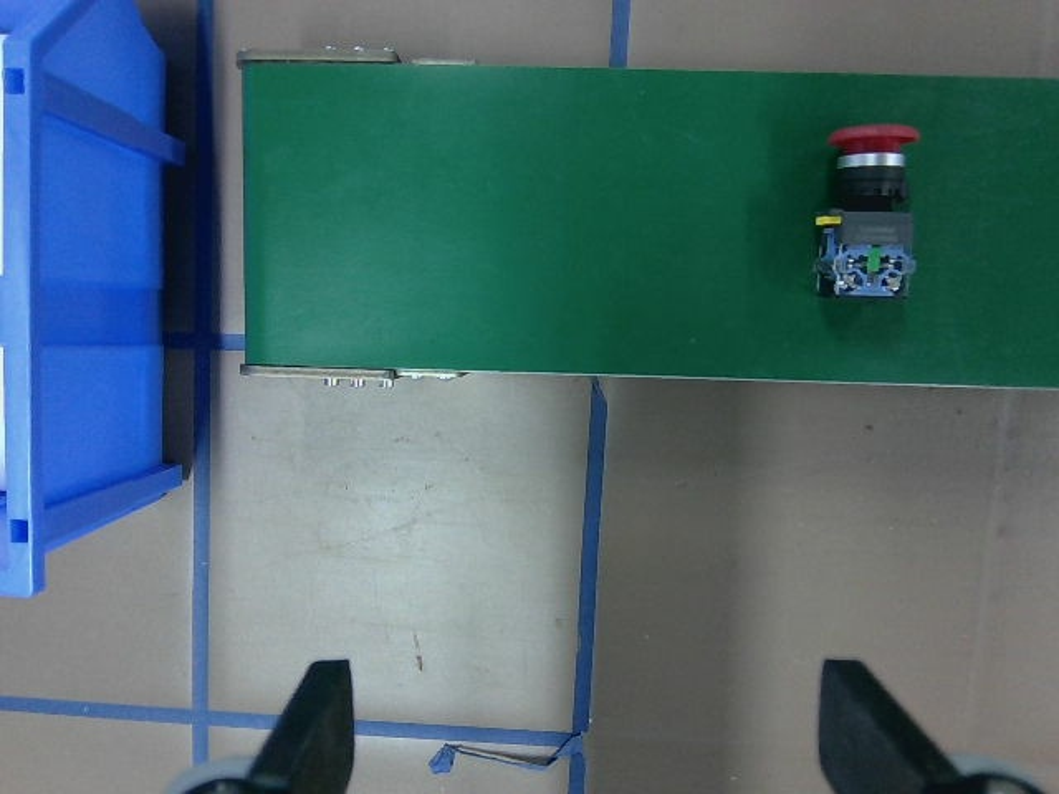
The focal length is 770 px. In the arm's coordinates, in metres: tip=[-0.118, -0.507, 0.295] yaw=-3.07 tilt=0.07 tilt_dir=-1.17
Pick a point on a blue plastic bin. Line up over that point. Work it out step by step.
Blue plastic bin: at (86, 144)
Going straight down, the gripper lands at: (570, 470)
Gap right in the picture ≈ -0.228 m
Gap up in the picture ≈ 0.175 m
Picture right, in the arm's axes = (cos(yaw), sin(yaw)) = (cos(-3.07), sin(-3.07)) = (-0.997, -0.072)
Picture up, in the arm's axes = (-sin(yaw), cos(yaw)) = (0.072, -0.997)
Move = gap right × picture right + gap up × picture up = -0.228 × (-0.997, -0.072) + 0.175 × (0.072, -0.997) = (0.240, -0.158) m
New position = tip + move = (-0.118, -0.507) + (0.240, -0.158) = (0.122, -0.665) m
Distance to move = √(0.240² + (-0.158)²) = 0.287 m
Lined up before moving (within 0.02 m)? 0.287 ≥ 0.02, so no
